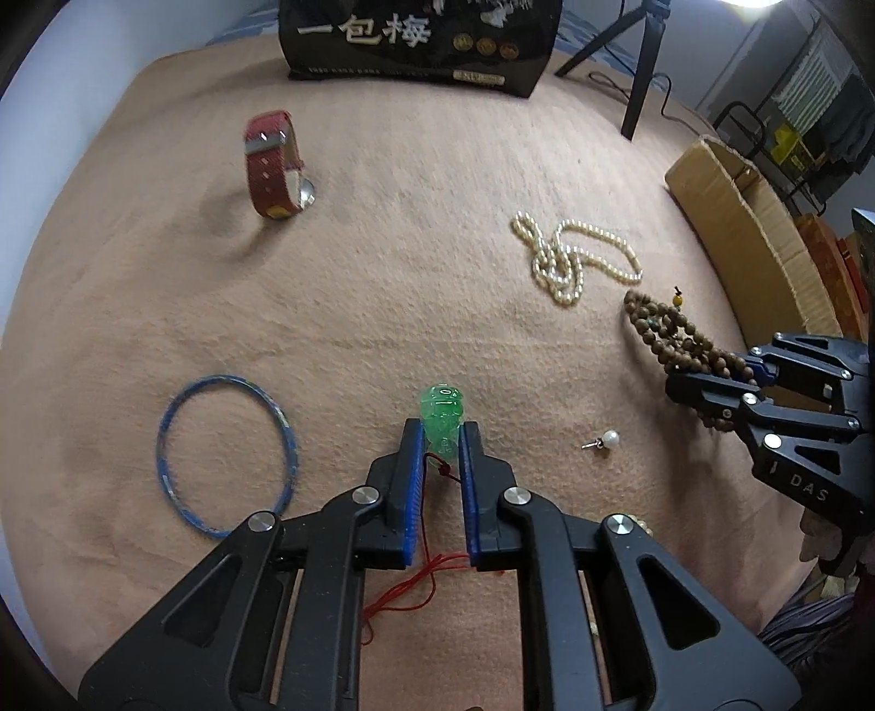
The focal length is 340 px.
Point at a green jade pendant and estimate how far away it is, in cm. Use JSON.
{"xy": [442, 411], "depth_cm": 11.9}
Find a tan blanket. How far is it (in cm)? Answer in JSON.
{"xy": [156, 282], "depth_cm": 13.2}
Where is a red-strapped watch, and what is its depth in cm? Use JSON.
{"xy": [280, 193], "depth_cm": 12.8}
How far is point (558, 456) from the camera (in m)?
0.14
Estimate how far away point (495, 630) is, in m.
0.10
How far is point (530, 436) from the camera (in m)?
0.14
